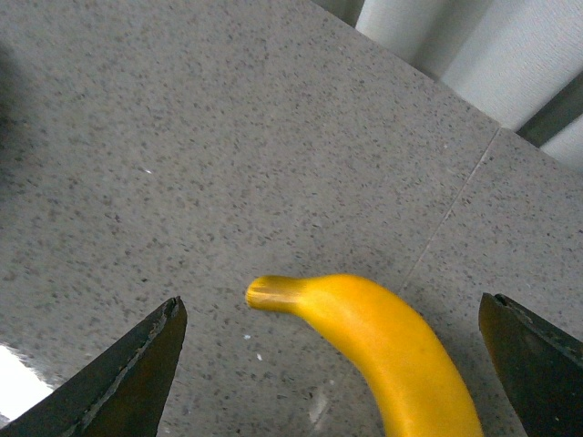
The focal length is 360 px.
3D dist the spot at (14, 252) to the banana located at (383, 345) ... 186 millimetres.
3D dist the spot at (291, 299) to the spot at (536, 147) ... 226 millimetres.
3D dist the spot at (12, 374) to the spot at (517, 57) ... 339 millimetres.
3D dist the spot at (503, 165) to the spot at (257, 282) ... 195 millimetres.
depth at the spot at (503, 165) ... 253 millimetres.
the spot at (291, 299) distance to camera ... 173 millimetres.
